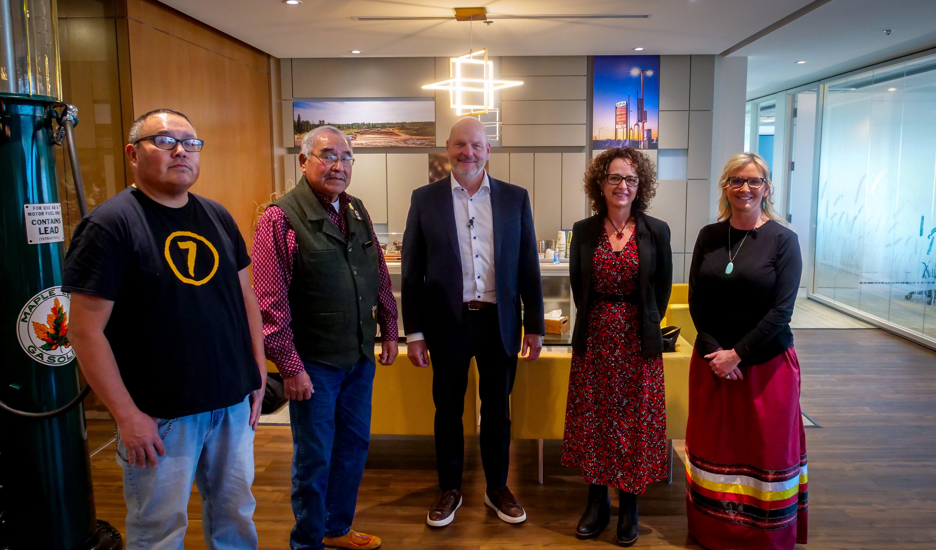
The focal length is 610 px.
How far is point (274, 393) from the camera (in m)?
4.39
